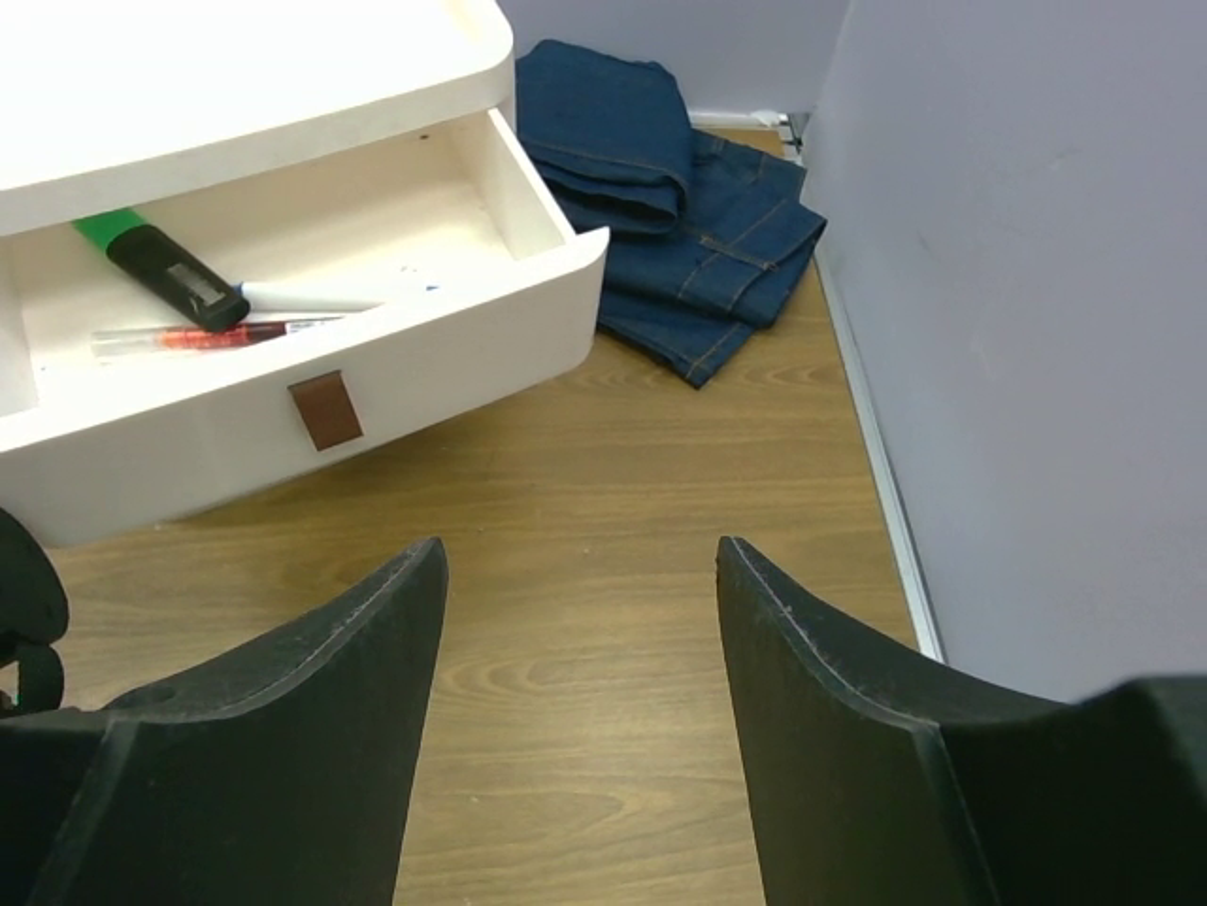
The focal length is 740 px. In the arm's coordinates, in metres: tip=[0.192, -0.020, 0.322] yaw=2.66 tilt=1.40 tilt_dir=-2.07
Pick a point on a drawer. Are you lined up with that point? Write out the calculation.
Drawer: pixel (119, 444)
Spot straight below the gripper: (556, 771)
Error right in the picture ≈ -0.163 m
Error up in the picture ≈ 0.082 m
Picture right, in the arm's axes = (cos(yaw), sin(yaw)) = (cos(2.66), sin(2.66)) = (-0.886, 0.463)
Picture up, in the arm's axes = (-sin(yaw), cos(yaw)) = (-0.463, -0.886)
Move = error right × picture right + error up × picture up = -0.163 × (-0.886, 0.463) + 0.082 × (-0.463, -0.886) = (0.106, -0.148) m
Target = tip + move = (0.192, -0.020) + (0.106, -0.148) = (0.298, -0.168) m
Distance to move = √(0.106² + (-0.148)²) = 0.182 m
Lined up (within 0.02 m)? 0.182 ≥ 0.02, so no
